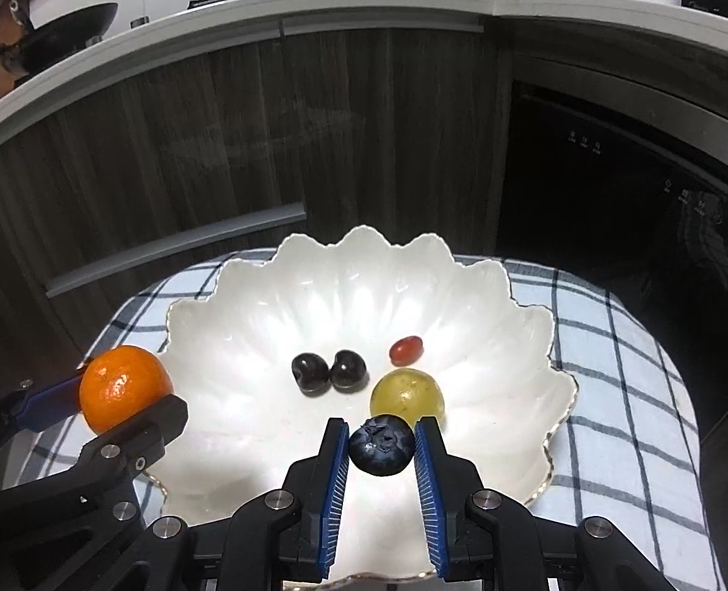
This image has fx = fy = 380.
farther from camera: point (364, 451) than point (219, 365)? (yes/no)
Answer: No.
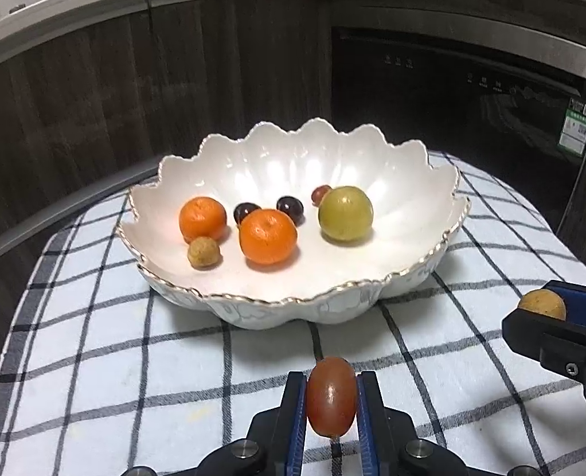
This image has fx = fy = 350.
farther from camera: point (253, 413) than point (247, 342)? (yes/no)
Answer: No.
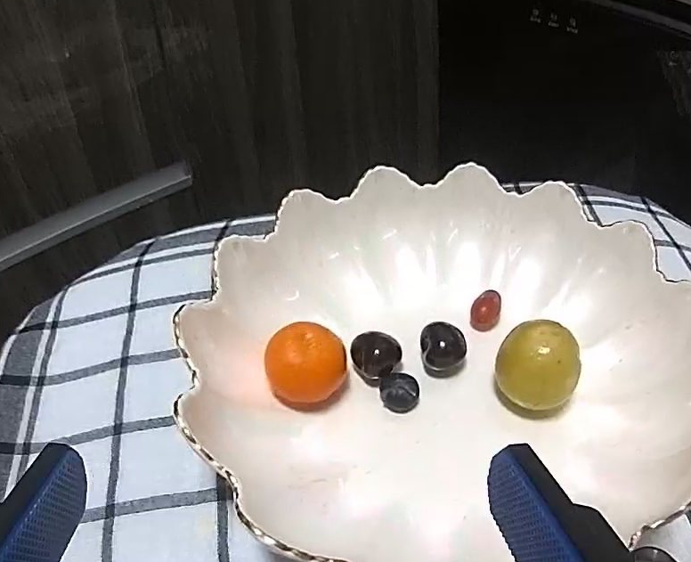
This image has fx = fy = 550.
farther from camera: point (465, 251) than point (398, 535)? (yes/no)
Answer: Yes.
